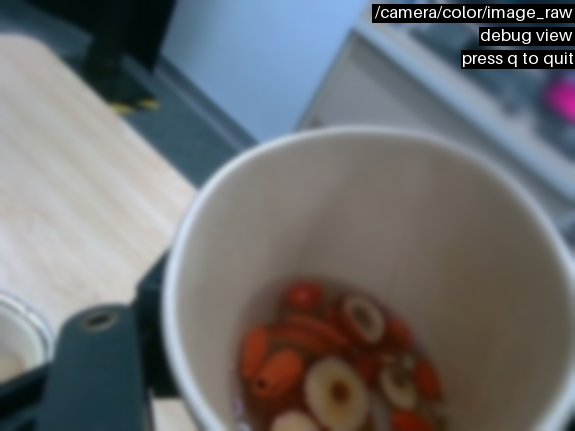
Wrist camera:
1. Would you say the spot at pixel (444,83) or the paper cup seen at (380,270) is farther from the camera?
The spot at pixel (444,83)
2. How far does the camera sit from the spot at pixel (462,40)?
5.8 ft
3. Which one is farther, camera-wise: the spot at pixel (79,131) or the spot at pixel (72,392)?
The spot at pixel (79,131)
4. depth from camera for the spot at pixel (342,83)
4.7 ft
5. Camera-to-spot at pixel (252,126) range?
5.6 ft
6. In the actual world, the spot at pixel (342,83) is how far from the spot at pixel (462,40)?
2.6 ft
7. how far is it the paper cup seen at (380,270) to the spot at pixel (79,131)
1.6 ft
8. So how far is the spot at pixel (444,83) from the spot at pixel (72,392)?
4.4 ft
